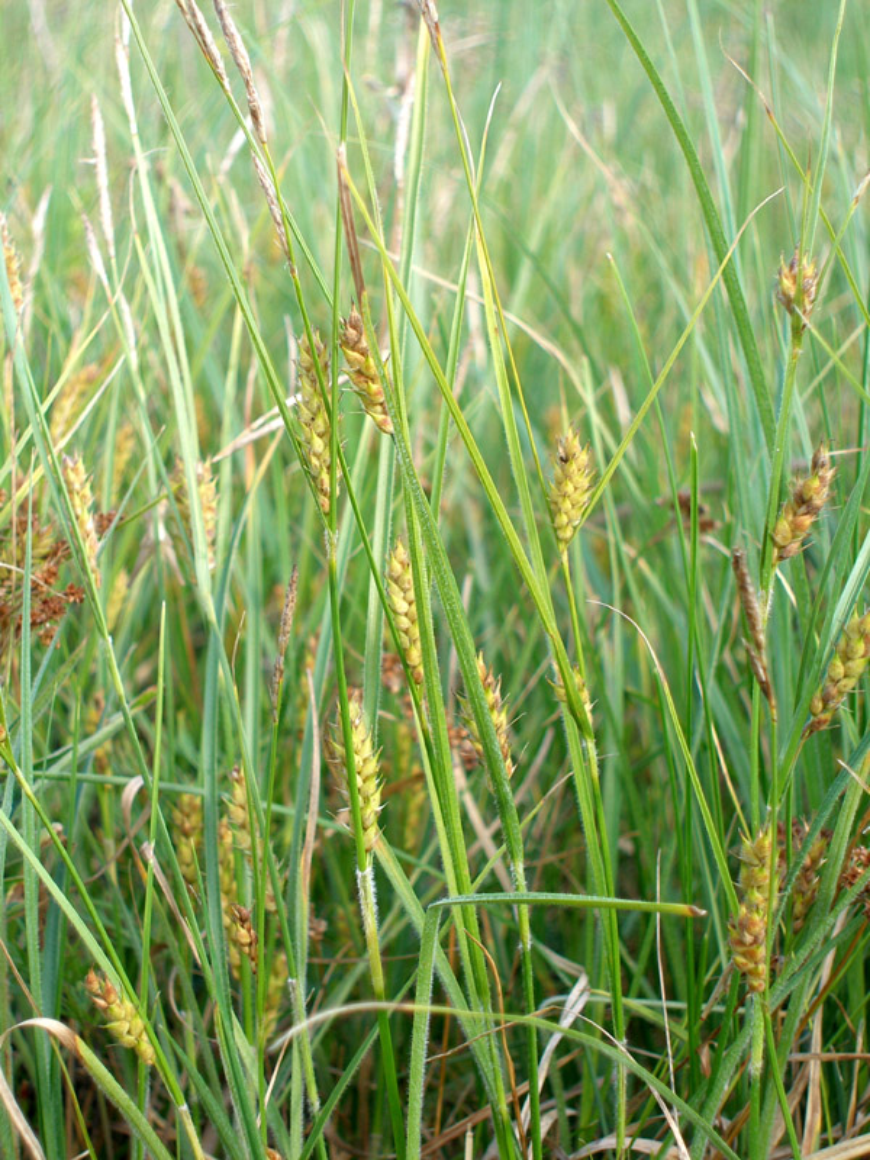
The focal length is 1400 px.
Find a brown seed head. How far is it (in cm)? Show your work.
Location: (119, 1017)
Edges: (89, 972), (152, 1062)
Size in the image = sqrt((152 - 89)**2 + (1062 - 972)**2) = 110 px
Physical size ~ 1.7 cm
Depth = focal length * physical size / size in the image = 1400 * 1.7 / 110 = 21.6 cm
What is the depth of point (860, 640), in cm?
21.6
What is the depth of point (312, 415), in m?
0.208
